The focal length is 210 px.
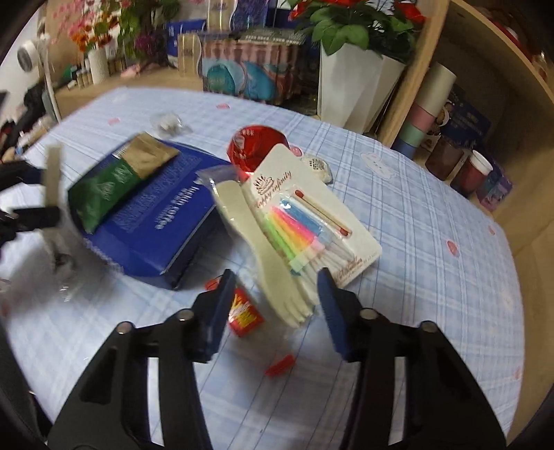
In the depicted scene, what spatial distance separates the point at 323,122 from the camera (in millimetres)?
362

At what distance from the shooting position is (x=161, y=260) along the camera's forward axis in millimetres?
118

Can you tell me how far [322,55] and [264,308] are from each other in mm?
424

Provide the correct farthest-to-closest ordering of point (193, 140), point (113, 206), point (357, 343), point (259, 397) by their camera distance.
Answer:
point (193, 140)
point (113, 206)
point (259, 397)
point (357, 343)

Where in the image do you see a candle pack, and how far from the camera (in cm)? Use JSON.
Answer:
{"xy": [304, 222], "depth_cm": 14.8}

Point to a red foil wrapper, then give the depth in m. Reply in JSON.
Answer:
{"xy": [256, 145], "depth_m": 0.194}

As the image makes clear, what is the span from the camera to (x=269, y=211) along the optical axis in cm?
15.3

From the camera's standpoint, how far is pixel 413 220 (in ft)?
0.79

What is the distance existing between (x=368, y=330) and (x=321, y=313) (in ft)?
0.30

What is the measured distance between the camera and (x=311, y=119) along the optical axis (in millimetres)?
361

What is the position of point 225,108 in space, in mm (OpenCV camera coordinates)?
(-94, -209, 344)

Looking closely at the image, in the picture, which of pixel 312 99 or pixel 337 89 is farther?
pixel 312 99

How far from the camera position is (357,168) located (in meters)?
0.28

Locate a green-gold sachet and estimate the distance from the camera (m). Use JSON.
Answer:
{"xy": [117, 180], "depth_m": 0.133}

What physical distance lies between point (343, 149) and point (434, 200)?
0.577 feet

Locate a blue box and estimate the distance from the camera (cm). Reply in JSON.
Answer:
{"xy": [162, 225], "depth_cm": 13.3}

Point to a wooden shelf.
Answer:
[460,80]

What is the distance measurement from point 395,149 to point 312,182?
337 millimetres

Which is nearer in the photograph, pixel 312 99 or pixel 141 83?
pixel 312 99

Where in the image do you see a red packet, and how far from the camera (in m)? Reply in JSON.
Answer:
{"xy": [243, 313], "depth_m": 0.138}

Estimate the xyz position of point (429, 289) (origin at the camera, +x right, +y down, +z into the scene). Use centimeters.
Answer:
(16.4, 7.3, 18.0)

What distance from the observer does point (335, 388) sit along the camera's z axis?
4.66 inches

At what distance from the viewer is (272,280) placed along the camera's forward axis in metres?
0.14
